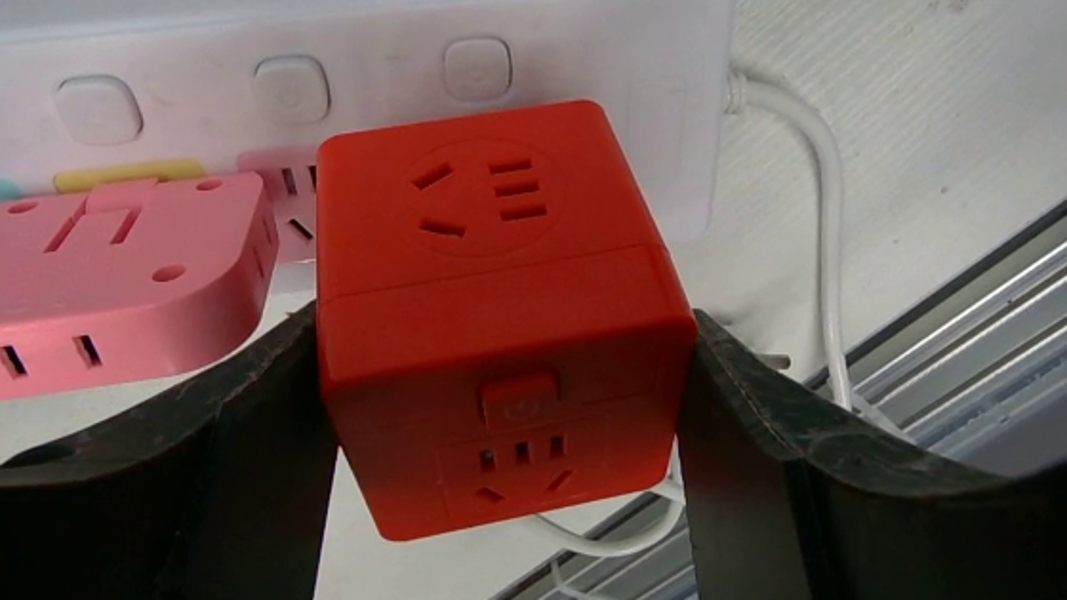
A caption banner slides in from one edge of the photo. From which edge, top or bottom, must it come to cover the white power strip at pixel 216,71 before the pink plug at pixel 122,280?
Answer: top
Which would be the incorrect pick if the instruction was 'take the one on the right in this view', the smooth orange plastic power strip at pixel 507,326 or the white power strip at pixel 216,71?
Answer: the white power strip
To set a block down between the smooth orange plastic power strip at pixel 507,326 and the pink plug in the image, which side of the pink plug should it go on, left or right?
Answer: right
With pixel x increasing to the right, is the pink plug's x-coordinate minus the image centre's x negative or positive?
Answer: negative
